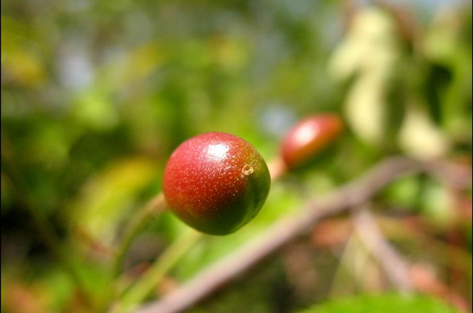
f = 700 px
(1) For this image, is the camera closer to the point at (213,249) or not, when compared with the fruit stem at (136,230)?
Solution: no
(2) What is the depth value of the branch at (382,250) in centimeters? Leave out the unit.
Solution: 11
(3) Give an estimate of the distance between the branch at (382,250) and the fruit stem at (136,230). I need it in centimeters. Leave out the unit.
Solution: 4
